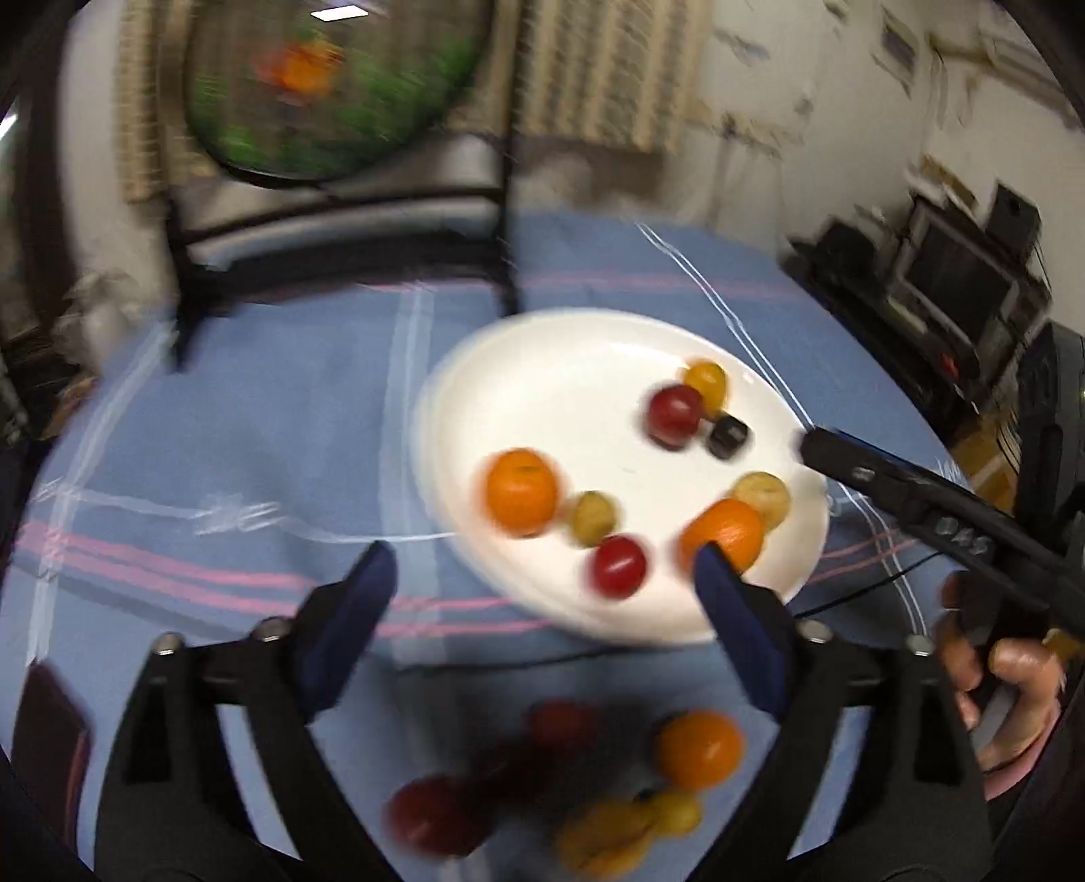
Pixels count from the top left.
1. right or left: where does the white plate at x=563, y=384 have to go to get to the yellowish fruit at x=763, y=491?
Right
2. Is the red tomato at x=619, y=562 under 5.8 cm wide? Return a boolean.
True
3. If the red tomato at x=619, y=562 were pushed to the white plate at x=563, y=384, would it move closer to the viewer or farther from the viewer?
Farther
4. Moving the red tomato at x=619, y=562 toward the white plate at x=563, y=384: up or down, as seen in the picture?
Up
